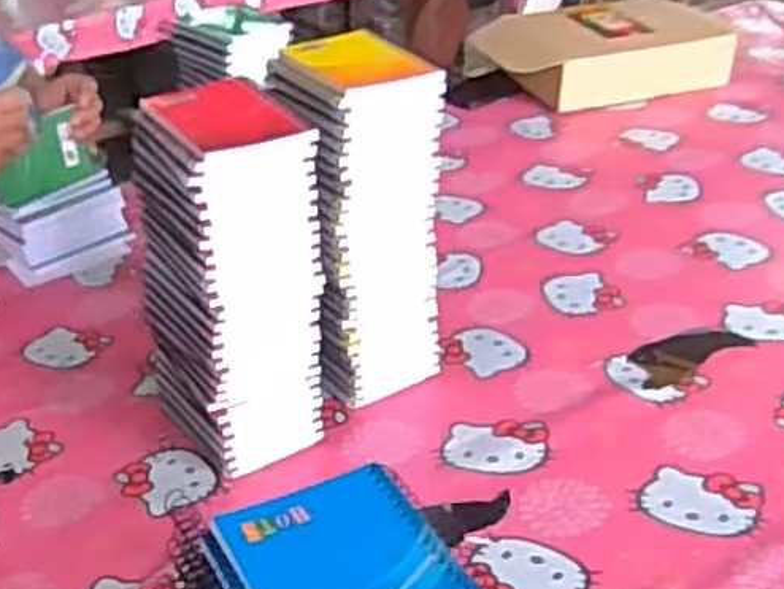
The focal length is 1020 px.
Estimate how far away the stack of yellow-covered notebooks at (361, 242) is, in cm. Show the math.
Edges: (347, 32), (411, 388)
Physical size ≈ 30.4 cm
Size in pixels = √((411 − 347)² + (388 − 32)²) = 362 px
Distance = focal length × physical size ÷ size in pixels = 1020 × 30.4 ÷ 362 = 85.7 cm
